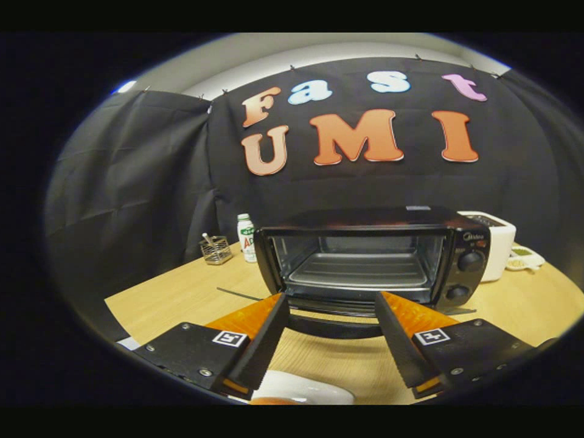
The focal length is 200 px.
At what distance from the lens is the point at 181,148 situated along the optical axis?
102.3 centimetres

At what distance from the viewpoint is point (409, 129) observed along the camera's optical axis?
0.65 meters

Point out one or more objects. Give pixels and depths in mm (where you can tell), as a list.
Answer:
- white plate (302, 390)
- white appliance (497, 243): 212 mm
- white bottle (246, 237): 668 mm

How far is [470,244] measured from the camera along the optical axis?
0.582 feet

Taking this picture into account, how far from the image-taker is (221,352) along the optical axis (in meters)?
0.07

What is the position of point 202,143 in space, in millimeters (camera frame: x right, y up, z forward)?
(-623, 569, 1145)

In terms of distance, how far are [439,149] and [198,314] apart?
1.03m

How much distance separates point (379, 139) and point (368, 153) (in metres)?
0.09

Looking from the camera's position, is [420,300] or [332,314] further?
[332,314]

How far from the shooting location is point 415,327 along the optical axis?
0.08 m

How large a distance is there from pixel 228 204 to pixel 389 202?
0.93 metres

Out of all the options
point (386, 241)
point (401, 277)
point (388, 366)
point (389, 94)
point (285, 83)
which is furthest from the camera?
point (285, 83)

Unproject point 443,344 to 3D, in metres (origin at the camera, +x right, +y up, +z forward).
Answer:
(0.063, -0.065, 0.051)

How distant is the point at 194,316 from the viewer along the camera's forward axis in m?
0.35

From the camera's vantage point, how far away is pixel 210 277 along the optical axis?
59.0cm

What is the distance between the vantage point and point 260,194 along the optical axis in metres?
1.09

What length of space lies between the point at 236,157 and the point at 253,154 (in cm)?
13.1

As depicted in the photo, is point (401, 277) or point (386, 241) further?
point (386, 241)
